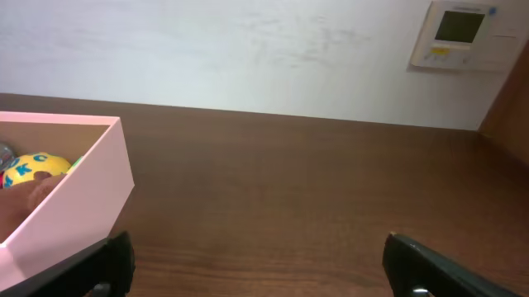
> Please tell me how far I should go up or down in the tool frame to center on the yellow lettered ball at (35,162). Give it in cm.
Down: 6.2 cm.
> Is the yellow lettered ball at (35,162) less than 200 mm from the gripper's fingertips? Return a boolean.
False
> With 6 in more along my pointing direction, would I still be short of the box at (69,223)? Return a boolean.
False
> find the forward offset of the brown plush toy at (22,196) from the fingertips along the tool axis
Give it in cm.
11.5 cm.
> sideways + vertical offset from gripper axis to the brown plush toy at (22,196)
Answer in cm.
Left: 20.5 cm, down: 6.1 cm.
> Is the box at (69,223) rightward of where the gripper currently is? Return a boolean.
False
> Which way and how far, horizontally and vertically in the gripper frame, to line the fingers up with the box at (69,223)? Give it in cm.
Left: 16.1 cm, down: 7.8 cm.
